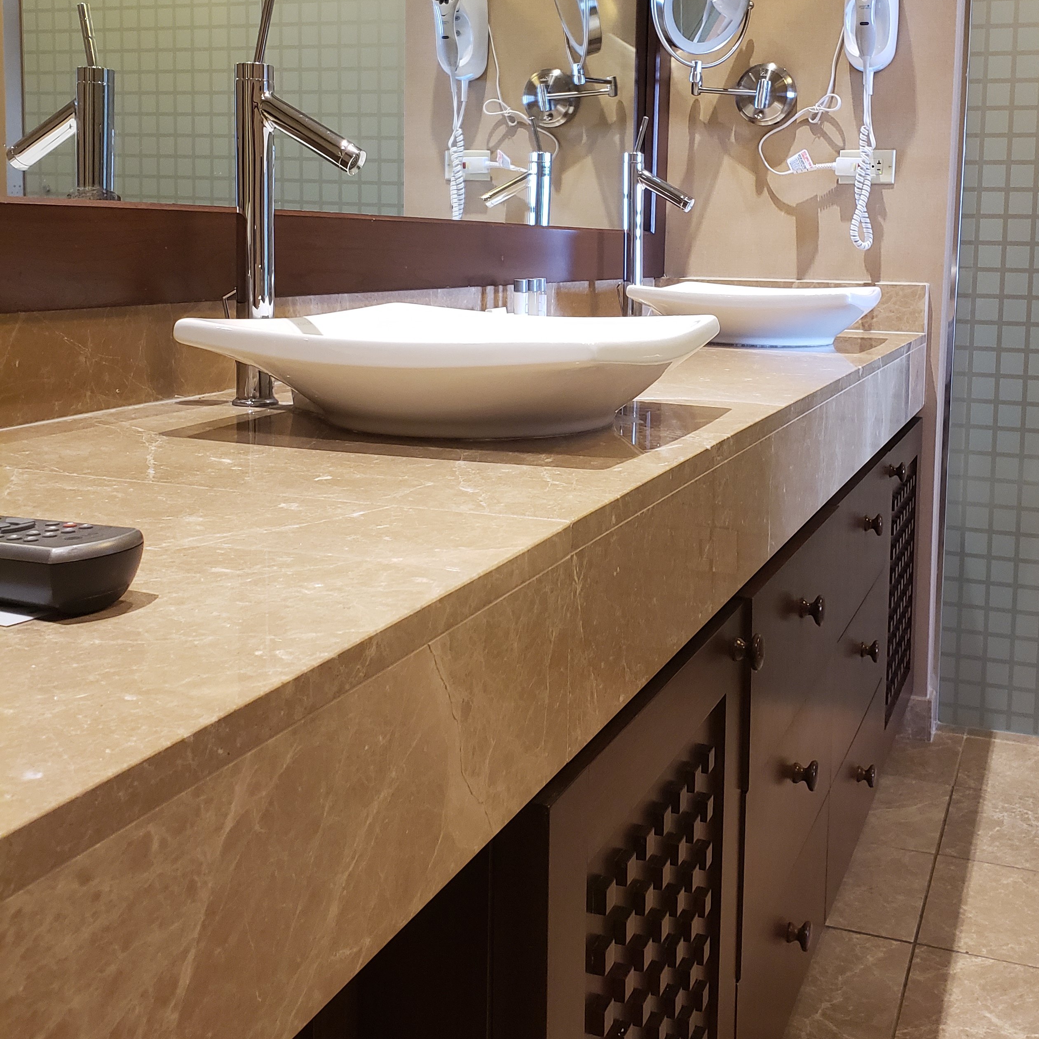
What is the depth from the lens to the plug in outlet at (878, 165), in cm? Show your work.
Edge pixels: (833, 165), (895, 167)
Actual span parallel to the image plane: about 12.9 cm
Span in the image = sqrt((895 - 833)^2 + (167 - 165)^2) = 62 px
Focal length: about 1230 px
Depth = focal length * actual span / span in the image = 1230 * 12.9 / 62 = 255.9 cm
